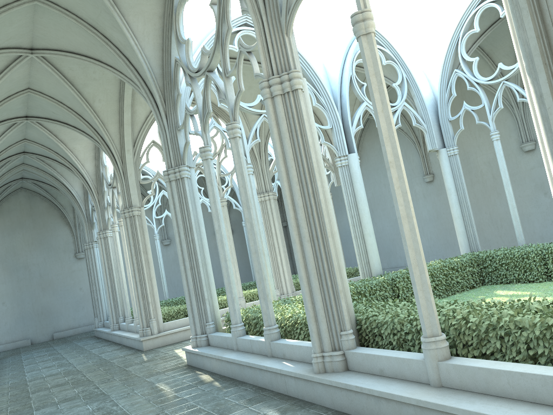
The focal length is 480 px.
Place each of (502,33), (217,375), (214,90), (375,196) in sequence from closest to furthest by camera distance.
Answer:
(217,375) → (214,90) → (502,33) → (375,196)

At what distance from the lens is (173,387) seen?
8.11 m

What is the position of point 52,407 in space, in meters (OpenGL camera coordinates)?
(-3.93, -3.51, -8.40)

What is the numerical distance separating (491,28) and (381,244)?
38.9ft

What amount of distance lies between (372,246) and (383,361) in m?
7.10

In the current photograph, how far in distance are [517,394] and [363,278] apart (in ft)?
27.4

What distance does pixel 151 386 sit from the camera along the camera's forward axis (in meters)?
8.58

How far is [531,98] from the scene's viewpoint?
3.41 meters

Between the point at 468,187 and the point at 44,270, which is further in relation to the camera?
the point at 44,270

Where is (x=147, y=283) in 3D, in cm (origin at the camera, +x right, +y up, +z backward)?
(-371, -219, -1373)

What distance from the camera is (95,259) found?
2084 centimetres

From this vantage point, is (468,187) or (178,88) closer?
(178,88)

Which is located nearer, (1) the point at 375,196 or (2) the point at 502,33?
(2) the point at 502,33

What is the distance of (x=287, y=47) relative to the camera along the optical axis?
614 centimetres

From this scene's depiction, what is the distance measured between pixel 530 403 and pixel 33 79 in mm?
13487

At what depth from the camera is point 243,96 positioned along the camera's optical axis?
50.7ft

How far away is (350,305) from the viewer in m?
6.02

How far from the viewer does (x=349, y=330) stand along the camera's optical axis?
5690mm

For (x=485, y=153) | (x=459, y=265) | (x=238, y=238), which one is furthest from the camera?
(x=238, y=238)

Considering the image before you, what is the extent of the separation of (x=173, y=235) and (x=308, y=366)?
881 inches

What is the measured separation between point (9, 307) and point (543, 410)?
24.9 metres

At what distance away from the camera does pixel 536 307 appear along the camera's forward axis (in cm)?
434

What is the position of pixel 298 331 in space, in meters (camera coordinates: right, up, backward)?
(0.33, -1.88, -7.28)
